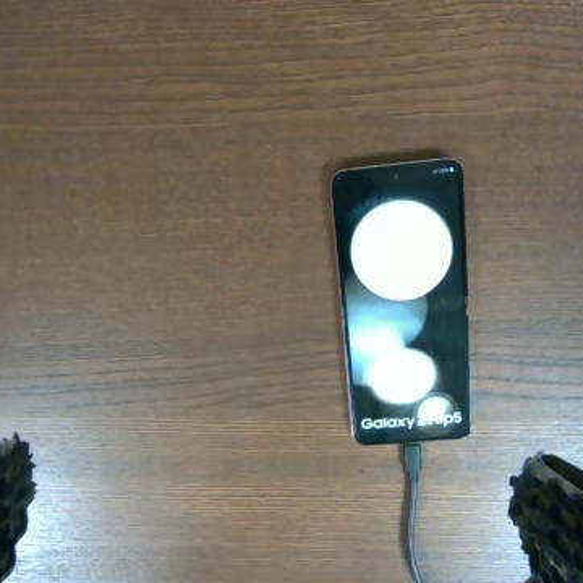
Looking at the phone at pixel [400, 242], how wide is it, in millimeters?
roughly 71 mm
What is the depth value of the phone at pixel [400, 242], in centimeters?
roughly 29.4 cm
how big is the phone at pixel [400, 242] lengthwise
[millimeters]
roughly 163 mm
